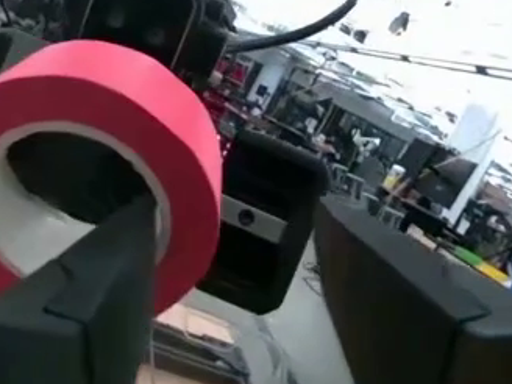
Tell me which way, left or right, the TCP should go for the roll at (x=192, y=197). Left.
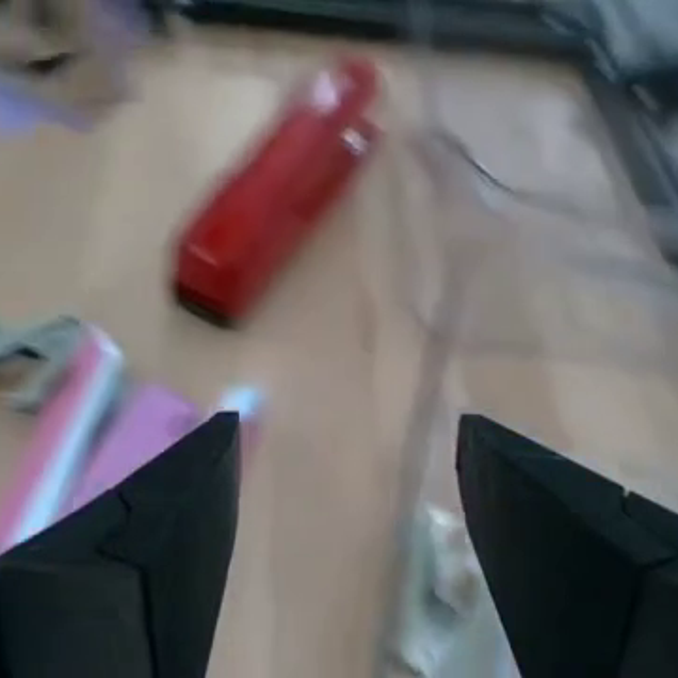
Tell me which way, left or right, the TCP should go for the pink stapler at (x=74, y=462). Left.
